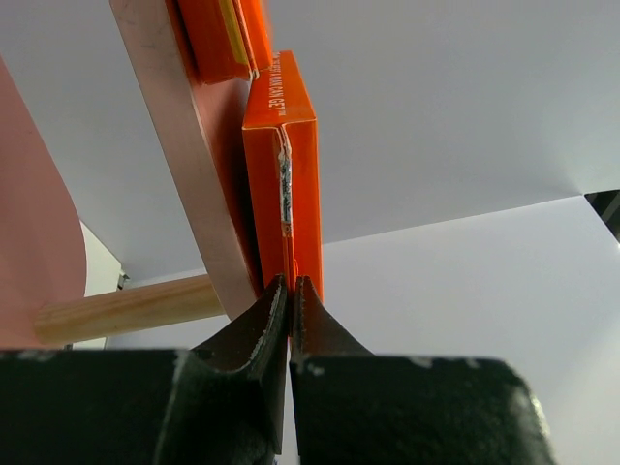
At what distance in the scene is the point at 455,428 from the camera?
0.030 m

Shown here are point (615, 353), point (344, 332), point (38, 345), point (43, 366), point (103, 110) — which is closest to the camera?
point (43, 366)

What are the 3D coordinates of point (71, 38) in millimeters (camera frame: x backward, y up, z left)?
(-435, 230, 274)

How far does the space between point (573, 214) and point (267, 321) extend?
0.832 m

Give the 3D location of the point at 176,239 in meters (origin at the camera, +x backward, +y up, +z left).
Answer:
(-0.713, -0.005, 0.246)

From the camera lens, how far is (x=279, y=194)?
0.451 ft

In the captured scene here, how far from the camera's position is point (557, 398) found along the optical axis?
54.5 cm

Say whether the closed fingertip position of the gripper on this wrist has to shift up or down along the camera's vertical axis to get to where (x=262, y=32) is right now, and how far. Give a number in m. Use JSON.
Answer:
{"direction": "up", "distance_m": 0.082}

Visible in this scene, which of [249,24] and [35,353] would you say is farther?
[249,24]

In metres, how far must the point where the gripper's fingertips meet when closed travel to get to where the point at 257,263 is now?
0.025

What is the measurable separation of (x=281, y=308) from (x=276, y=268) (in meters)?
0.047

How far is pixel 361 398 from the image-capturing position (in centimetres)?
3.1

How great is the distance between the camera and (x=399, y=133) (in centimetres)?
59.2

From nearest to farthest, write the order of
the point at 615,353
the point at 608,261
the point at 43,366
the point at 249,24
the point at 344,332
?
the point at 43,366 → the point at 344,332 → the point at 249,24 → the point at 615,353 → the point at 608,261

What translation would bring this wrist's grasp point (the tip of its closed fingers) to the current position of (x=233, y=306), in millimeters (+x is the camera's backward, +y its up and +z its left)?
(-14, -13, 27)

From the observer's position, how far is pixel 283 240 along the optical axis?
0.462 feet

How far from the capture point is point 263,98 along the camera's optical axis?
0.519 ft

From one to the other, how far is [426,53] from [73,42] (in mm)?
436

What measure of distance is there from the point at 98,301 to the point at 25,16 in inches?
14.37

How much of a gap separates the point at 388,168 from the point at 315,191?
528 millimetres

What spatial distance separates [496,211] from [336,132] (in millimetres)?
402

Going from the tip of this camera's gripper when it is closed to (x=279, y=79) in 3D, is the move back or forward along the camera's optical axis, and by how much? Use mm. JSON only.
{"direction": "forward", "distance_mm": 38}

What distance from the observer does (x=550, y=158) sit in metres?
0.672

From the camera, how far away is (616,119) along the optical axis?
0.622 metres

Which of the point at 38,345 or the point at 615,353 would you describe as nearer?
the point at 38,345

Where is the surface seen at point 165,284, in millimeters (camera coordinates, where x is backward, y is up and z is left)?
(-258, -32, 97)

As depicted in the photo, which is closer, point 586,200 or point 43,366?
point 43,366
